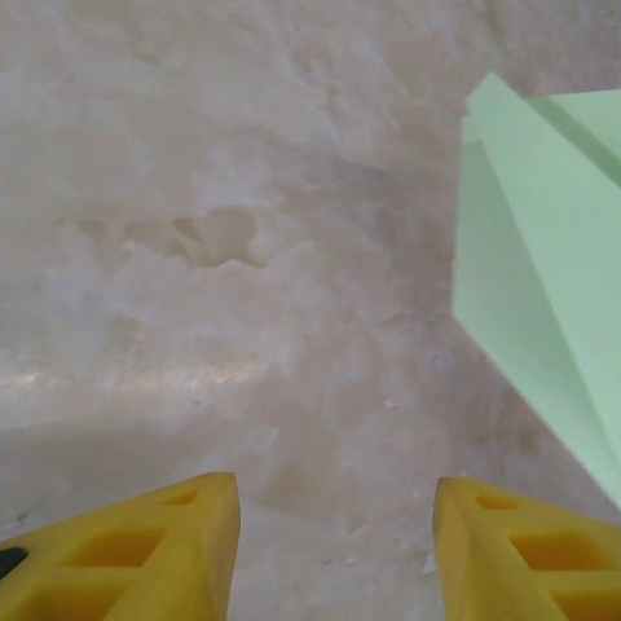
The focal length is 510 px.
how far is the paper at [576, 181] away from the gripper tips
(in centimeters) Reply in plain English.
The paper at [576, 181] sits 16.7 cm from the gripper's fingertips.
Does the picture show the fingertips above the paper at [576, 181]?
No.
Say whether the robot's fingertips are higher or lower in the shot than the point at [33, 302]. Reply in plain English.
The robot's fingertips are lower in the shot.
